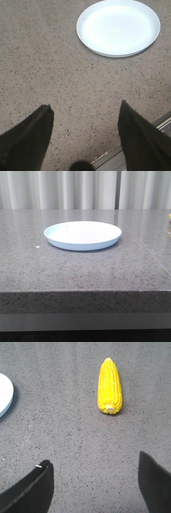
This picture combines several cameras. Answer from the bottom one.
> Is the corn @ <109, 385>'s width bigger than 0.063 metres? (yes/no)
No
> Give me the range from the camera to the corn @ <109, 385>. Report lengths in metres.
0.367
